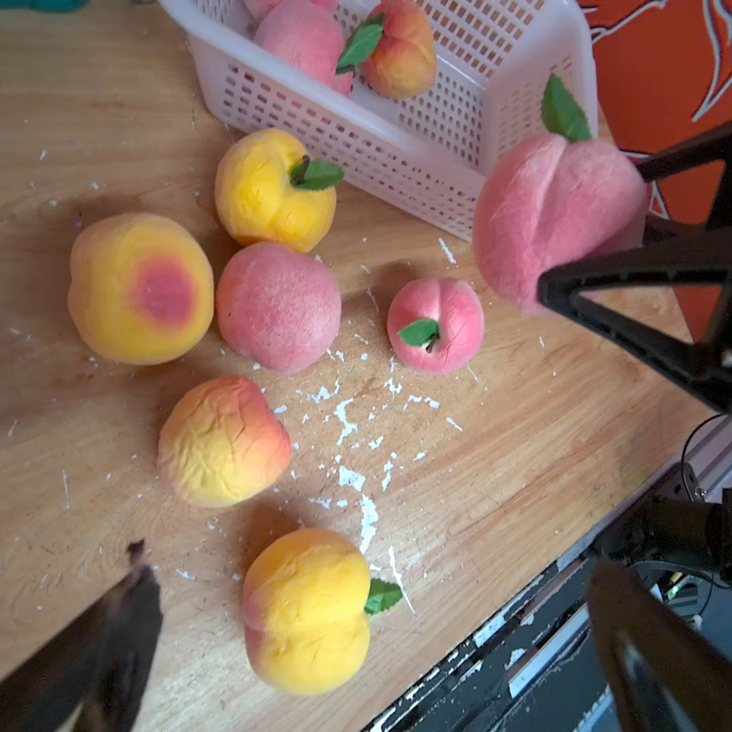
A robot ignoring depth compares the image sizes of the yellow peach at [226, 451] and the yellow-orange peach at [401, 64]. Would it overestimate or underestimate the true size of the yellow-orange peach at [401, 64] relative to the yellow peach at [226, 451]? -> Underestimate.
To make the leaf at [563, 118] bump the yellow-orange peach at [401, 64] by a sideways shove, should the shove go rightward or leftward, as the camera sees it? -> Leftward.
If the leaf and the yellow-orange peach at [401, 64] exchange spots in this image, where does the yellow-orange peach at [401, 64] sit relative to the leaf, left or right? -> Right.
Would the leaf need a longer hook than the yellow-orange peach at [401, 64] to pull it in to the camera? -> No.
